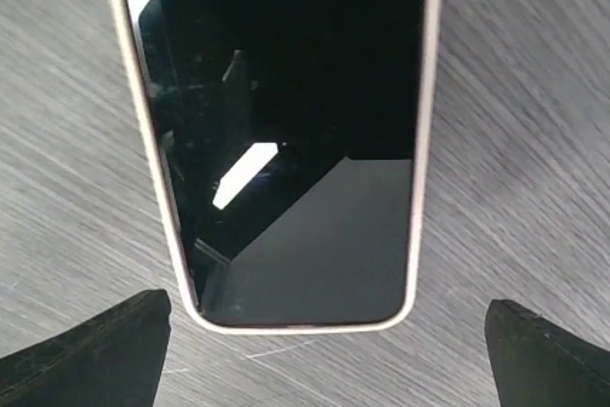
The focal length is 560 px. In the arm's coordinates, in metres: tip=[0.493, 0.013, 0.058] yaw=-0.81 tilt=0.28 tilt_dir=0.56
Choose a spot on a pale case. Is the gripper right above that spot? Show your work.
Pale case: pixel (417, 183)
Where the gripper would land: (320, 245)
Gap right in the picture ~ 0.027 m
Gap up in the picture ~ 0.021 m
Picture right, in the arm's axes = (cos(yaw), sin(yaw)) = (cos(-0.81), sin(-0.81)) = (0.689, -0.724)
Picture up, in the arm's axes = (-sin(yaw), cos(yaw)) = (0.724, 0.689)
Move = gap right * picture right + gap up * picture up = 0.027 * (0.689, -0.724) + 0.021 * (0.724, 0.689) = (0.034, -0.005) m
Target = tip + move = (0.493, 0.013) + (0.034, -0.005) = (0.527, 0.008) m
Length of the move = sqrt(0.034**2 + (-0.005)**2) = 0.034 m
Lined up (within 0.02 m)? 0.034 >= 0.02, so no
